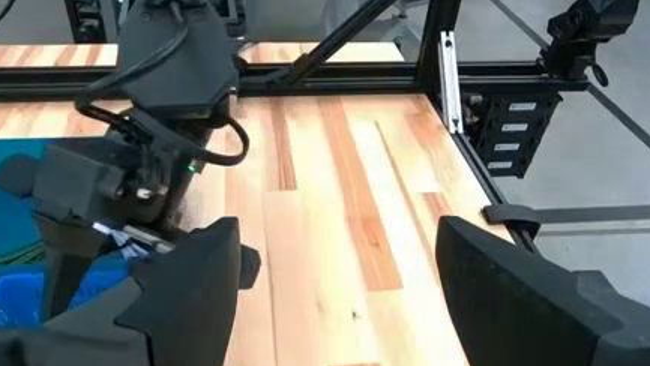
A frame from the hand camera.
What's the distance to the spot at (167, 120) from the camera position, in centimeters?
approx. 29.0 centimeters

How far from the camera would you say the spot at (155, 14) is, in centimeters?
approx. 25.7 centimeters

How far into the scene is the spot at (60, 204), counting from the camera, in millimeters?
approx. 278 millimeters

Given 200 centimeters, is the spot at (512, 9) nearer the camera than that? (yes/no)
no

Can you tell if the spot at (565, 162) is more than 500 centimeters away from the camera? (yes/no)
no

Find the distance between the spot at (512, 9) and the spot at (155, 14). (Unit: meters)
approx. 3.803 meters

